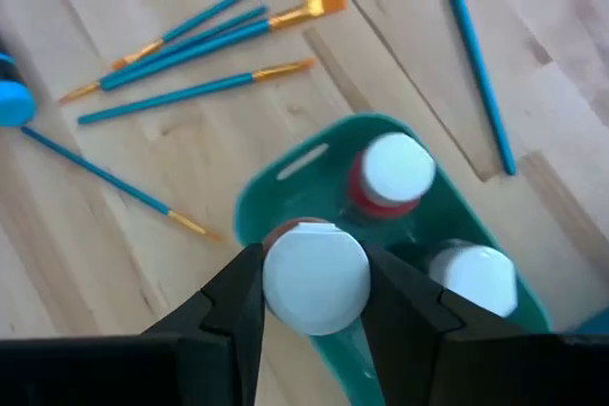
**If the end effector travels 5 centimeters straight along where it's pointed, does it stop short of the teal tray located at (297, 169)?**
Yep.

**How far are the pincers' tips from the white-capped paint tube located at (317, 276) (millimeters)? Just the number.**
17

